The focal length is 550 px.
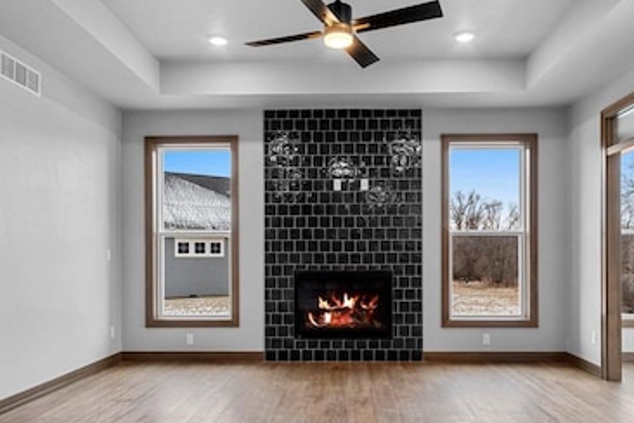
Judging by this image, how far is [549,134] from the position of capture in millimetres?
6291

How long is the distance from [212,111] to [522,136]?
3.56m

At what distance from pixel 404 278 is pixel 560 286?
176 cm

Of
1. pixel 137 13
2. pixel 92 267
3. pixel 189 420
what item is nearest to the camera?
pixel 189 420

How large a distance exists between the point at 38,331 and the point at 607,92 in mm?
5595

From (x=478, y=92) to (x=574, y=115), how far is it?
1232 mm

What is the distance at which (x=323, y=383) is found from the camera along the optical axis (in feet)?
16.6

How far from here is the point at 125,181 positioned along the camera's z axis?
6520mm

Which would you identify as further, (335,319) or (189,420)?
(335,319)

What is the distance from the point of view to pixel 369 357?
6180 millimetres

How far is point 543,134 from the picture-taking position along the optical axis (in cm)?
630

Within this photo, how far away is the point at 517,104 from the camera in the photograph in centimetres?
616

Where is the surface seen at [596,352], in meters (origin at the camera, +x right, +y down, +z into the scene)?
(2.80, 1.41, 5.33)

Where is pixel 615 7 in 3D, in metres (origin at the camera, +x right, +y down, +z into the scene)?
(2.00, -1.35, 3.74)

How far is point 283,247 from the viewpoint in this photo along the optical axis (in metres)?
6.35

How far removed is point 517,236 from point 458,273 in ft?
2.64

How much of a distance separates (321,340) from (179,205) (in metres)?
2.29

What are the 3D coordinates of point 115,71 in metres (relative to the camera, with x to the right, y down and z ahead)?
(-1.80, -1.24, 5.19)

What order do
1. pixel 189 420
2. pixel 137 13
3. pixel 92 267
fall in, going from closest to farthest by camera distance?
pixel 189 420
pixel 137 13
pixel 92 267

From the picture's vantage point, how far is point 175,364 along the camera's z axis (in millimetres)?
6086

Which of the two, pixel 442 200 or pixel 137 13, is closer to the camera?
pixel 137 13

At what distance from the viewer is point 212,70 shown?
589cm
